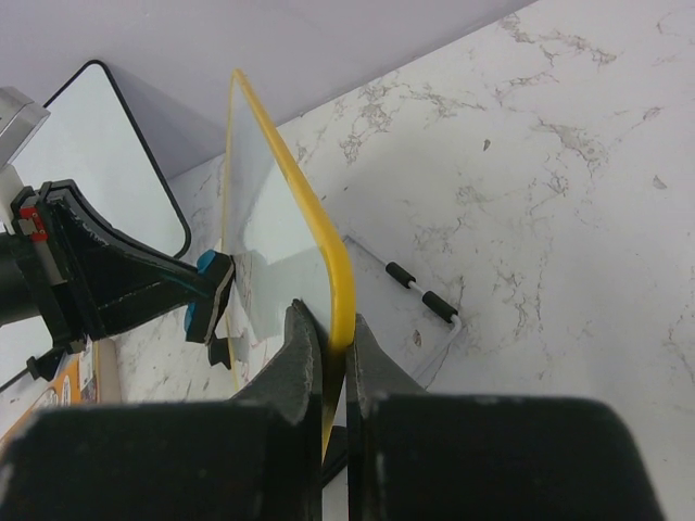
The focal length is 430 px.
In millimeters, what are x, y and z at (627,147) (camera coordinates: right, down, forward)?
(187, -76, 280)

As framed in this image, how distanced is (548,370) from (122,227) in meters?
0.507

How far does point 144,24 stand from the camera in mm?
500

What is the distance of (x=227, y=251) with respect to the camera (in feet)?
1.174

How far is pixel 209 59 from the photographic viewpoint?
20.89 inches

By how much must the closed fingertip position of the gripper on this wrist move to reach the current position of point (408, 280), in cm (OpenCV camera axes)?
(4.9, -0.6, 17.1)

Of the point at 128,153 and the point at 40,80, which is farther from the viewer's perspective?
the point at 40,80

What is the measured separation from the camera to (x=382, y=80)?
1.640 feet

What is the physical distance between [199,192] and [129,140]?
0.124 meters

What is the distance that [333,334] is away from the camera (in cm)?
11.1

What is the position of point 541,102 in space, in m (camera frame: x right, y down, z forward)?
(0.159, -0.130, 0.343)

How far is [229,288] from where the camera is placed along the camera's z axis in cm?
33.1

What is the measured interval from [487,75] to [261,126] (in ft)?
0.933

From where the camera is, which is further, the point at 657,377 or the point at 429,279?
the point at 429,279

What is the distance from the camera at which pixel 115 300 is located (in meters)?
0.286

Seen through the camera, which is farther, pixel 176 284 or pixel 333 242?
pixel 176 284

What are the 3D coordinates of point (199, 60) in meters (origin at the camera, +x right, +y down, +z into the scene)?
(-0.185, -0.254, 0.532)

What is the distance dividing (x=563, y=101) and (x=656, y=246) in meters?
0.150

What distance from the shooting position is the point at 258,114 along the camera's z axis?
0.703ft

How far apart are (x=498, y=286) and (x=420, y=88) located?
262 mm

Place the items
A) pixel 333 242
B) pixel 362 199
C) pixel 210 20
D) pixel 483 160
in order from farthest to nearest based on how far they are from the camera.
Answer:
1. pixel 210 20
2. pixel 362 199
3. pixel 483 160
4. pixel 333 242

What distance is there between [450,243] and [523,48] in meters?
0.214

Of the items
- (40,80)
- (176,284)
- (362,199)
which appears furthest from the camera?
(40,80)

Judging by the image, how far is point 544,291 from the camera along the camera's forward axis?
26.1 cm

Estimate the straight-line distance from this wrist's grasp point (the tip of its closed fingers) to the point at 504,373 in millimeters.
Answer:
145

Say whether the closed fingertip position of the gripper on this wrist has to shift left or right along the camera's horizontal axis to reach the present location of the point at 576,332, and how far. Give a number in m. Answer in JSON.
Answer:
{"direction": "right", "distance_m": 0.132}

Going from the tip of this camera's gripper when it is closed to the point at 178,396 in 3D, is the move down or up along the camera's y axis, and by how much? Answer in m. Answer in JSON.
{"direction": "down", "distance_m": 0.110}
